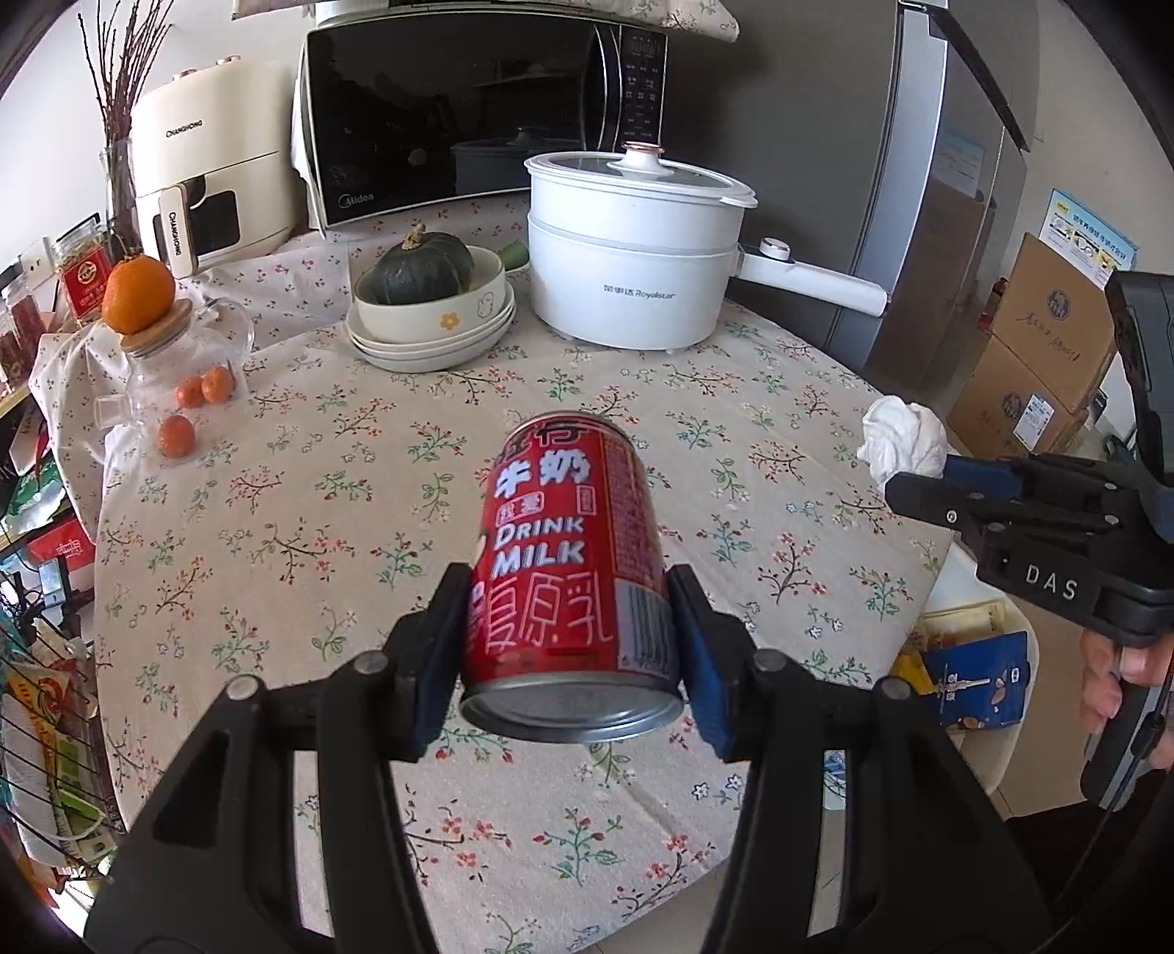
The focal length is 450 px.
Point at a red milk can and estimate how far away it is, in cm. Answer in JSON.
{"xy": [573, 557], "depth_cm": 9.4}
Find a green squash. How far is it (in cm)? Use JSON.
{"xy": [425, 293], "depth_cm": 36.9}
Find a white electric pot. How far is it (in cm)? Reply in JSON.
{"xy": [630, 257], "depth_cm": 36.3}
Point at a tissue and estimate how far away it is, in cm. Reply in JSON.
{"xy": [902, 436], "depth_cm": 15.3}
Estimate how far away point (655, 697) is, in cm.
8.2
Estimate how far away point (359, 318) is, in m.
0.398
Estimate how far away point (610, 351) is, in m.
0.439
